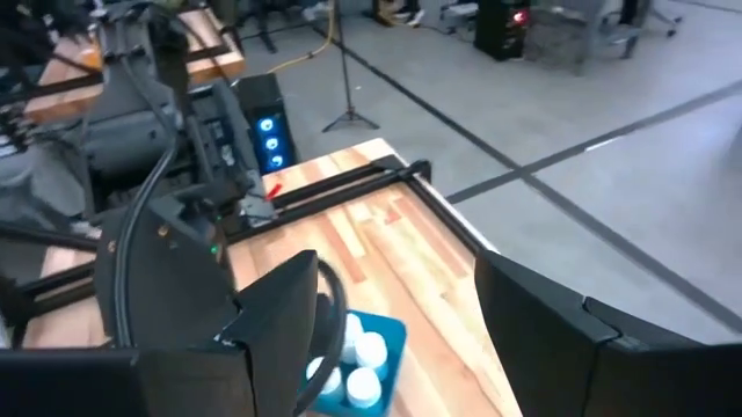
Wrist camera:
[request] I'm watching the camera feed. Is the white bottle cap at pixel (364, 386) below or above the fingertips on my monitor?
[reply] Below
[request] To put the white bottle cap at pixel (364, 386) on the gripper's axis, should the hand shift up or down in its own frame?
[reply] Down
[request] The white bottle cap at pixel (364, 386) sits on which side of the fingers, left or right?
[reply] Left
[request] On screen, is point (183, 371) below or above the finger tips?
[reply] Below
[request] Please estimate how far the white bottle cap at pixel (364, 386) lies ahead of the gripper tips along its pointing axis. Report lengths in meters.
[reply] ~0.239 meters
